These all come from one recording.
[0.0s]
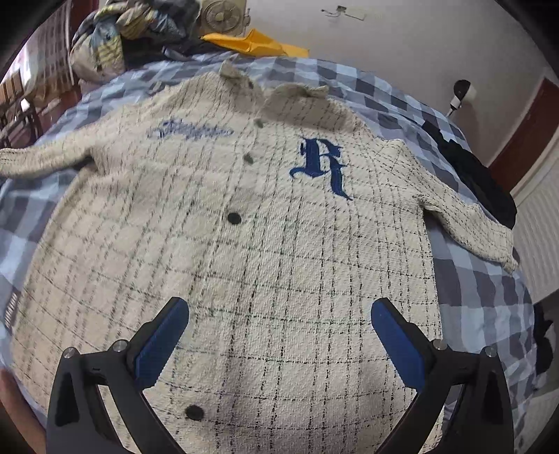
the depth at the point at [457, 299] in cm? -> The depth is 21.7 centimetres.
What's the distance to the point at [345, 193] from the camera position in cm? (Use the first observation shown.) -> It's roughly 25.9 centimetres from the lens.
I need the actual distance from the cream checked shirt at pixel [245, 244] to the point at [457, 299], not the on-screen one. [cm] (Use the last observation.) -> 29.4 centimetres or so.
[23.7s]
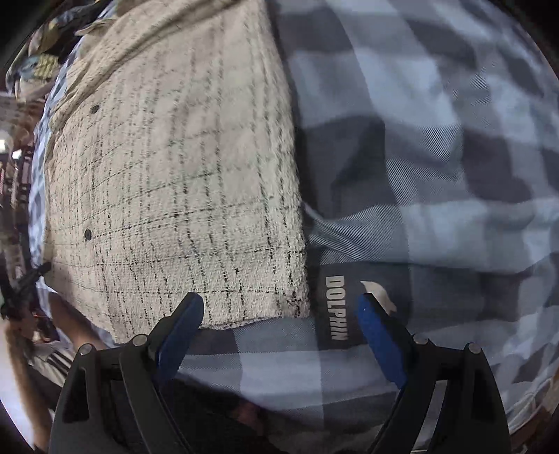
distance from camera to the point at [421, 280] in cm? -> Estimated at 10.9 centimetres.
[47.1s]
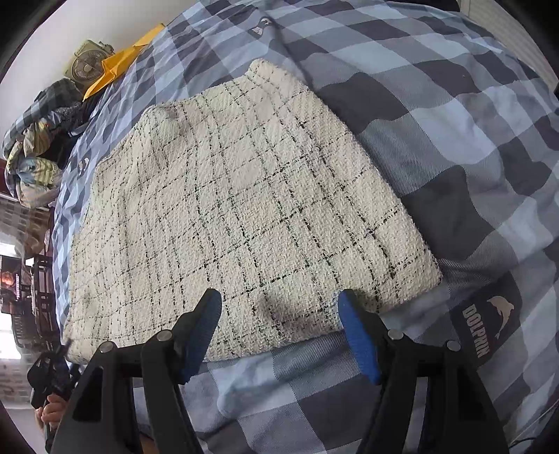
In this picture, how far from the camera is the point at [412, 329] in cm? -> Maybe 12.5 centimetres.
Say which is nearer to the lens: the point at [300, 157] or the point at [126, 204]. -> It's the point at [300, 157].
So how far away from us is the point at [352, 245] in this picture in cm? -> 12.4 centimetres from the camera.
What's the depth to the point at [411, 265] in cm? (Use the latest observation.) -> Roughly 10.4 centimetres from the viewpoint.
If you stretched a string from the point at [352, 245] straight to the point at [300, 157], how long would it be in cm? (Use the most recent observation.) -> Just about 7.4 centimetres.
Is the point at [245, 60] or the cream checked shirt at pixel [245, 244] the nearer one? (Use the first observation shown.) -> the cream checked shirt at pixel [245, 244]
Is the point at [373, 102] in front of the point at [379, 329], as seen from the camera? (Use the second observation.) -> no
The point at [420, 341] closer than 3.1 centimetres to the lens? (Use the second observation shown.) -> no
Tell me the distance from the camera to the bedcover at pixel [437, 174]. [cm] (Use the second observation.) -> Close to 10.0 centimetres.
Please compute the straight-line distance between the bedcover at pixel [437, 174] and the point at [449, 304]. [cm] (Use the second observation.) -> roughly 8.4 centimetres
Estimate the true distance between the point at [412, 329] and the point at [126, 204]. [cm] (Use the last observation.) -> Just about 31.8 centimetres.
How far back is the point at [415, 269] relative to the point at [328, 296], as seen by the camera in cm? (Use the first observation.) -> Roughly 3.6 centimetres farther from the camera.
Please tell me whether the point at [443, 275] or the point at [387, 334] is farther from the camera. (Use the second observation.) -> The point at [443, 275], by depth.
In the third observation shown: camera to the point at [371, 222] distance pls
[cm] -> 12.1 centimetres.
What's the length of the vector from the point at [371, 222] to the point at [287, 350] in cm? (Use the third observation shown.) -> Around 10.6 centimetres.
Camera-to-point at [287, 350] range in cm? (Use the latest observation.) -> Looks like 14.1 centimetres.
